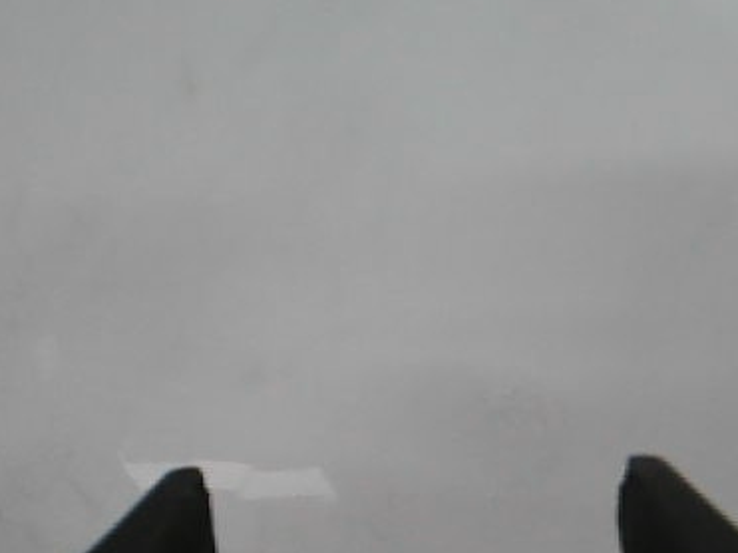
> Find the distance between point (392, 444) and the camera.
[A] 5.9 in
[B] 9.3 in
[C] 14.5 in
[B] 9.3 in
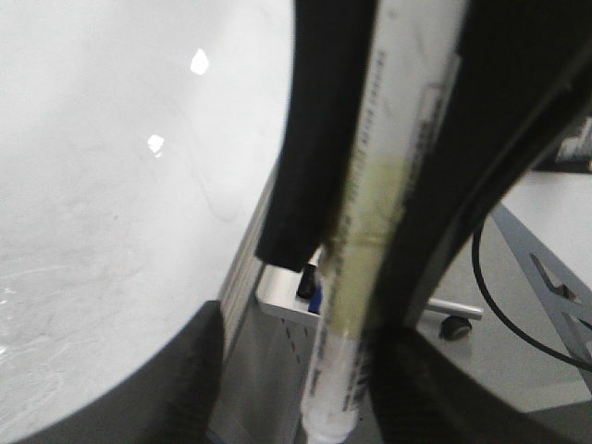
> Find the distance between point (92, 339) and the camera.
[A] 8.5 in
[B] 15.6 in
[A] 8.5 in
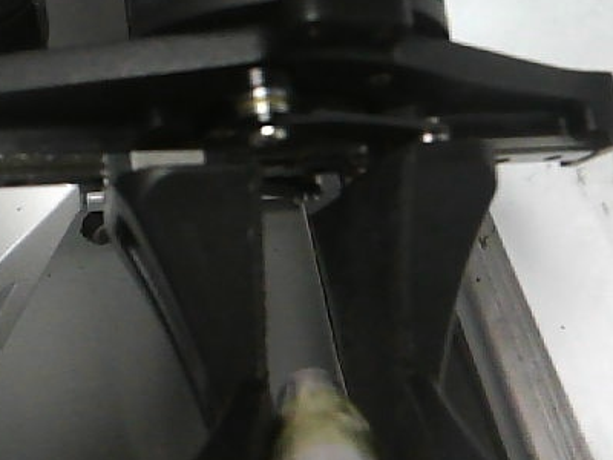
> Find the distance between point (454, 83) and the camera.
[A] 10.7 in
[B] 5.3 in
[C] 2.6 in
[B] 5.3 in
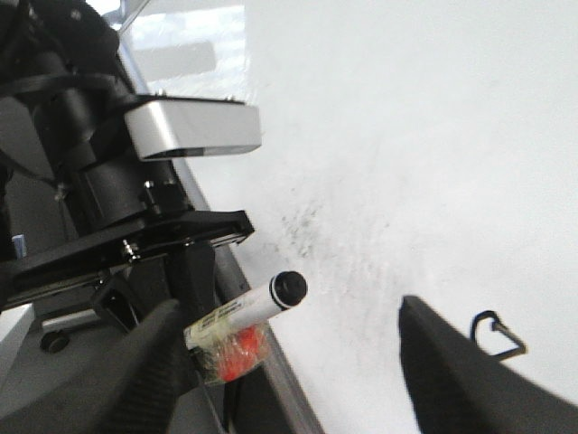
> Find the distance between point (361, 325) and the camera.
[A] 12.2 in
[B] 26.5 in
[A] 12.2 in
